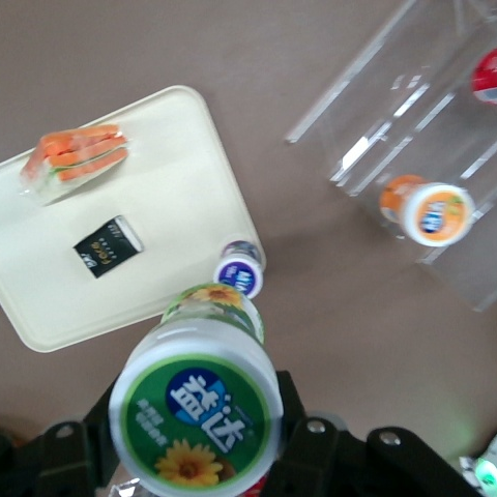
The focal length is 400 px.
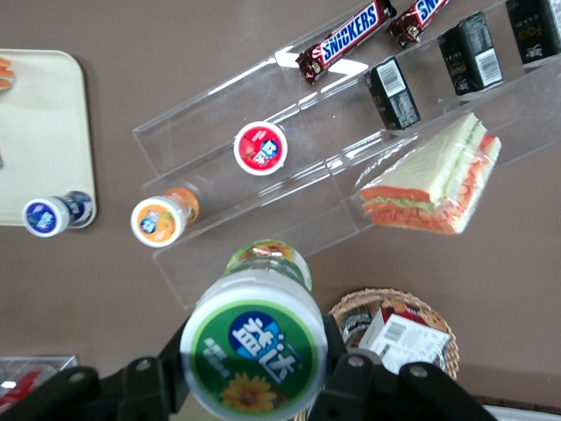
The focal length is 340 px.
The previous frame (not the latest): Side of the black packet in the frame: left.
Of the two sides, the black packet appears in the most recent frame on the right.
